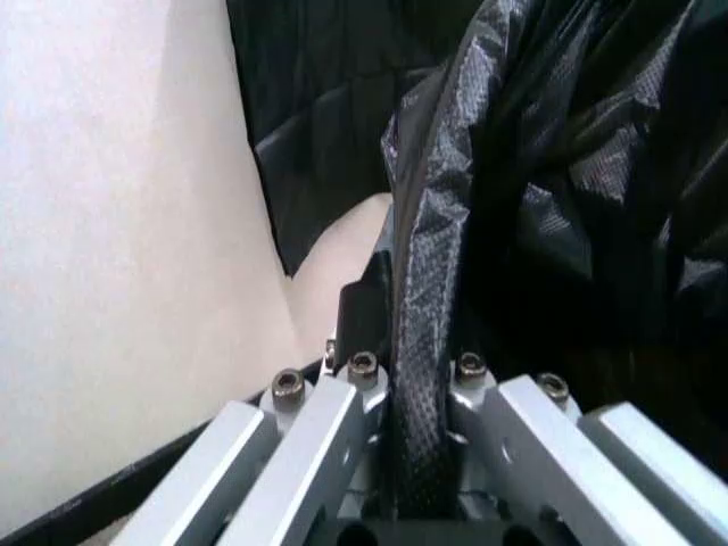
[request] Need depth of the surface at x=175, y=112 from the camera. A rough figure will do. Use a full sentence.
[reply] The distance from the camera to the surface at x=175, y=112 is 34 cm.
[request] Quick check: how far is the bag @ x=414, y=342 from the surface at x=175, y=112? A rough figure will do. Use a full sentence.
[reply] The direct distance between the bag @ x=414, y=342 and the surface at x=175, y=112 works out to 34 cm.
[request] Ranking the surface at x=454, y=31 and the bag @ x=414, y=342 by distance from the camera, which comes out farther? Use a full sentence.
[reply] Between the bag @ x=414, y=342 and the surface at x=454, y=31, the one that lies farther from the camera is the surface at x=454, y=31.
[request] Tell me which of the surface at x=65, y=469 and the surface at x=309, y=39 sits nearer to the lens. Use a full sentence.
[reply] Of the two, the surface at x=65, y=469 and the surface at x=309, y=39, the one nearest the camera is the surface at x=309, y=39.
[request] What's the distance to the surface at x=82, y=367 from the camera position? A rough figure will do. Use a full sentence.
[reply] The estimated depth of the surface at x=82, y=367 from the camera is 39 cm.
[request] Camera-to-surface at x=172, y=164 range? A rough figure will do. Use a full sentence.
[reply] Looking through the camera, the surface at x=172, y=164 is about 36 cm away.
